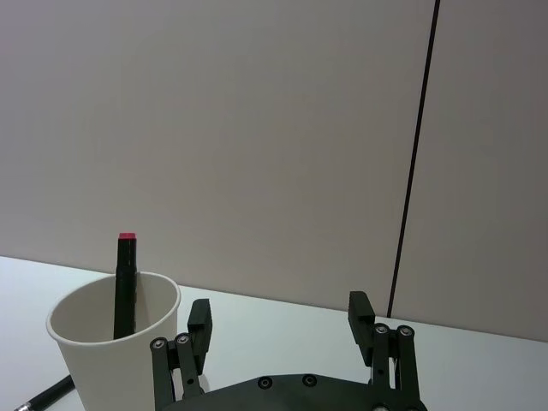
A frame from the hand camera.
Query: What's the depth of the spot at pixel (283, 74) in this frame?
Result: 33.6 cm
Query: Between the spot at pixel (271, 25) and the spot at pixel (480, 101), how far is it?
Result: 20.6 cm
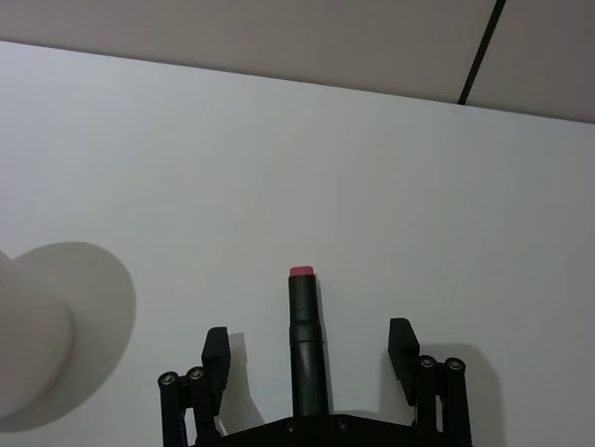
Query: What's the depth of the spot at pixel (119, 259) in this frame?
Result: 22.1 cm
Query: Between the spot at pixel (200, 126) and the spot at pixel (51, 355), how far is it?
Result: 15.8 cm
